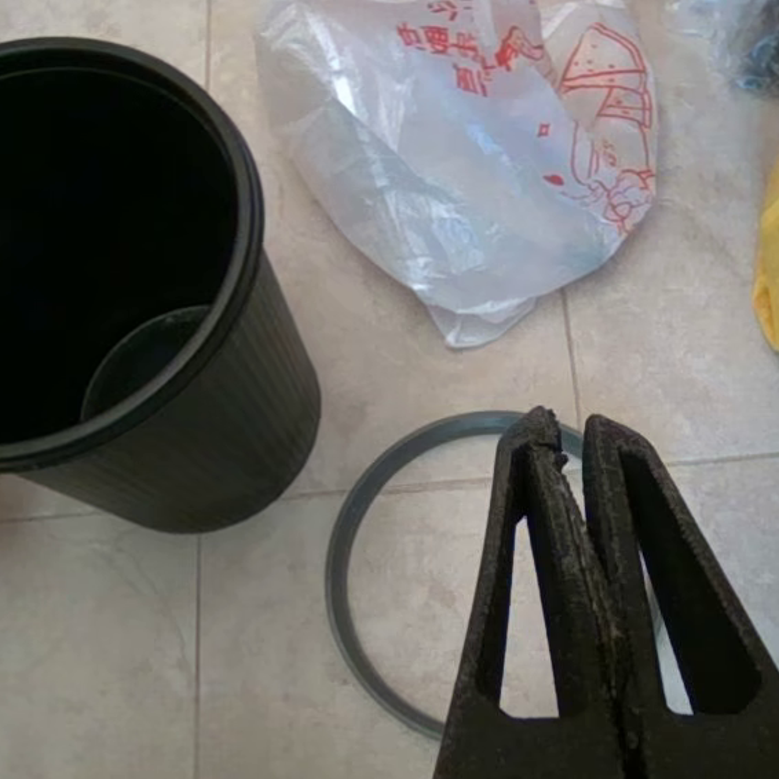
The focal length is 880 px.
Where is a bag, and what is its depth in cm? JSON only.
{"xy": [460, 103], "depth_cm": 58.8}
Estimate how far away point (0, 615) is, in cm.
64.3
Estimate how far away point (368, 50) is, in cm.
58.0
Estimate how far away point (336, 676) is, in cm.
63.1
